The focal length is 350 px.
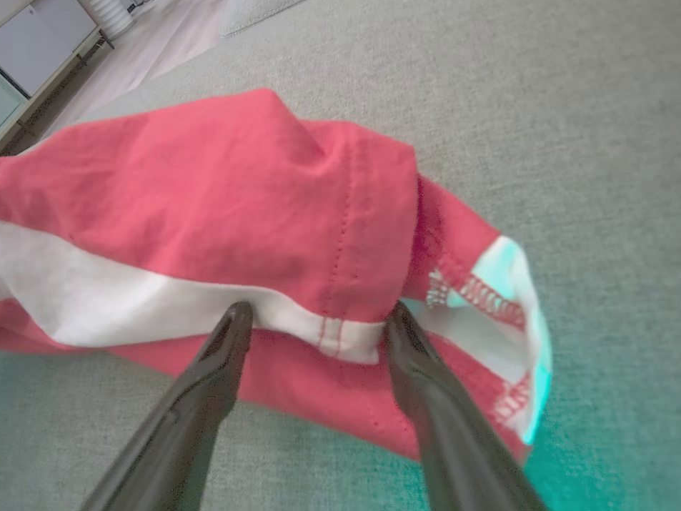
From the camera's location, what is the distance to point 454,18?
0.195m

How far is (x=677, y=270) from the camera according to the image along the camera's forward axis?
0.098 metres

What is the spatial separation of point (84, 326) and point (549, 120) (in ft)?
0.603

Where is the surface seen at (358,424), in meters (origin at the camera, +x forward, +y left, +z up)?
(0.093, -0.005, -0.046)

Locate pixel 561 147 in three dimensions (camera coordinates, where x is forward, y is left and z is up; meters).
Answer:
(0.128, -0.075, 0.037)

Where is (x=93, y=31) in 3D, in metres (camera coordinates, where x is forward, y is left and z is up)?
(2.383, 1.730, 1.581)

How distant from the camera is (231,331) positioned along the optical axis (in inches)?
3.54

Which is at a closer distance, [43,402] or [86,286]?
[86,286]

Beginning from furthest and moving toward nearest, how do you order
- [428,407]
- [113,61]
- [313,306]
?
1. [113,61]
2. [313,306]
3. [428,407]

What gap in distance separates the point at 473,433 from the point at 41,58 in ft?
9.483

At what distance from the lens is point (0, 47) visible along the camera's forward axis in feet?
5.732

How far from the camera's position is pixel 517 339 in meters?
0.087

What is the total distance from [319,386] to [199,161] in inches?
3.00

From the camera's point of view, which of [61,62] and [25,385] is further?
[61,62]

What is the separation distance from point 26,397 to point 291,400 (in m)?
0.157

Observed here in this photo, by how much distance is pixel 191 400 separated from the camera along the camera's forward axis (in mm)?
70

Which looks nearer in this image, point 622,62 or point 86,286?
point 86,286

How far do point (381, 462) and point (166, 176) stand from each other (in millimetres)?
109

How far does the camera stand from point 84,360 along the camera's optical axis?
0.153m

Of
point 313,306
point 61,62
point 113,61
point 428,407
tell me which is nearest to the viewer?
point 428,407

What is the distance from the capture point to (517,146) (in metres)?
0.135

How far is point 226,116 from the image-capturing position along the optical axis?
0.105 metres

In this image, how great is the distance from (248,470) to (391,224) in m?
0.090
